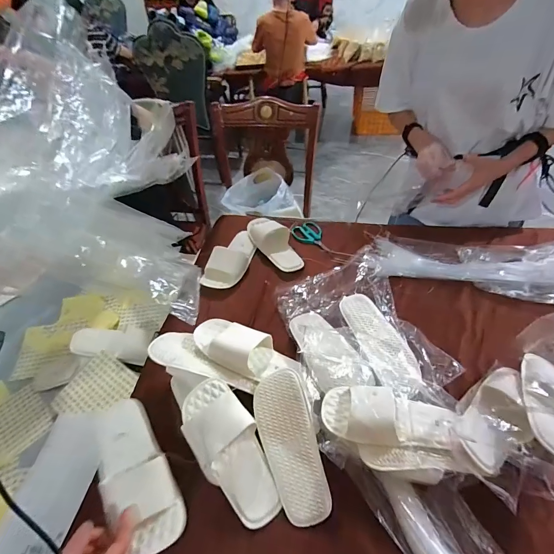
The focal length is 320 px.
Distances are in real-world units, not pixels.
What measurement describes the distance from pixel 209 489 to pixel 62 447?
13.29 inches

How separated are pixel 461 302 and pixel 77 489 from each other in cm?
87.9

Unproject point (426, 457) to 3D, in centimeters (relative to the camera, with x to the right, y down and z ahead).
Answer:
(22.7, 27.4, 49.2)

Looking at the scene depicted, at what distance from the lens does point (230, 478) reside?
1.737ft

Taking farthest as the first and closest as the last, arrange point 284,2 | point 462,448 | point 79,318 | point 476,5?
point 284,2, point 79,318, point 476,5, point 462,448

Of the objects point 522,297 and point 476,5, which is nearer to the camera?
point 476,5

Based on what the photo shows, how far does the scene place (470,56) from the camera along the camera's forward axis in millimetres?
720

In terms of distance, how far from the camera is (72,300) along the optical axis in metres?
0.952

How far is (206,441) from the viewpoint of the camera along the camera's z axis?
1.728 feet

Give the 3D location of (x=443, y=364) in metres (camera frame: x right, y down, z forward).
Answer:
(0.321, 0.168, 0.621)

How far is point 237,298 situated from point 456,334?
20.75 inches

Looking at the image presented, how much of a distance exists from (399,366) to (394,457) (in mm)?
161

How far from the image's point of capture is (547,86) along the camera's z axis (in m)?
0.664

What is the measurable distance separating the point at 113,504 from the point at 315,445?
32.0cm

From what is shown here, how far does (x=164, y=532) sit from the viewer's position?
1.606ft

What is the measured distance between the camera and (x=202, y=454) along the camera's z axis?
20.91 inches

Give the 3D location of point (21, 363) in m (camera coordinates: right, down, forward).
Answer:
(-0.662, 0.223, 0.836)

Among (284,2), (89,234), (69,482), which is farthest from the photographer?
(284,2)

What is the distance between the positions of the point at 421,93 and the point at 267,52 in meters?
1.806

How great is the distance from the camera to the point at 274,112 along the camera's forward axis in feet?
4.191

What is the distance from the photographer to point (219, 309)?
84.2 cm

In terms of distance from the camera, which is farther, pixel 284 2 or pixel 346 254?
pixel 284 2

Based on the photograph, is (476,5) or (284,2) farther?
(284,2)
